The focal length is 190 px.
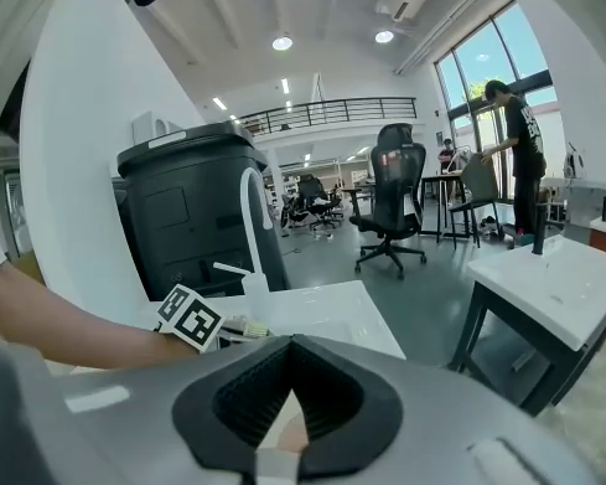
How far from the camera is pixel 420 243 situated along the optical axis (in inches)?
78.05

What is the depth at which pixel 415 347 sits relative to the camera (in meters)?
0.774

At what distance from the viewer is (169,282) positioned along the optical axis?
0.575m

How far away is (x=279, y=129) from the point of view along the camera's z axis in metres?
5.167

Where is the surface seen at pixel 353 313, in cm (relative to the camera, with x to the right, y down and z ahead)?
(11.2, 15.4, 39.0)

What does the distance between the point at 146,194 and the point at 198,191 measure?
0.623 feet

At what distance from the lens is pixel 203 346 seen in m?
0.218

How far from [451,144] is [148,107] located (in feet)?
20.327

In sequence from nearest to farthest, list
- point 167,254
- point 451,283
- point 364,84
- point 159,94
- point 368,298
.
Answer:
point 368,298, point 167,254, point 451,283, point 159,94, point 364,84

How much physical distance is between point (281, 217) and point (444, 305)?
3.106 metres

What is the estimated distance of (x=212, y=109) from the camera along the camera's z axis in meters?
4.388

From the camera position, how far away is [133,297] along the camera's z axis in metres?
0.467

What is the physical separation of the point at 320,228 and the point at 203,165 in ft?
10.079

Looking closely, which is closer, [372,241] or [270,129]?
[372,241]

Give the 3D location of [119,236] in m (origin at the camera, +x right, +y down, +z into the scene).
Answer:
(-0.593, -0.022, 0.452)

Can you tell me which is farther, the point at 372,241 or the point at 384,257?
the point at 372,241

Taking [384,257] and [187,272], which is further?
[384,257]

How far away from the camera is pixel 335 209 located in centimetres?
403.1

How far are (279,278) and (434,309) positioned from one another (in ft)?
3.209

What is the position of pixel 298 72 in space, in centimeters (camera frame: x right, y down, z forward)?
(-8.0, -486.7, 429.0)

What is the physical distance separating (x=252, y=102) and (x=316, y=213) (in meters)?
4.071

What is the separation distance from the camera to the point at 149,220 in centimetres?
52.3

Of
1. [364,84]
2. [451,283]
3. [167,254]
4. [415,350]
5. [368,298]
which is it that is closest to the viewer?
[368,298]
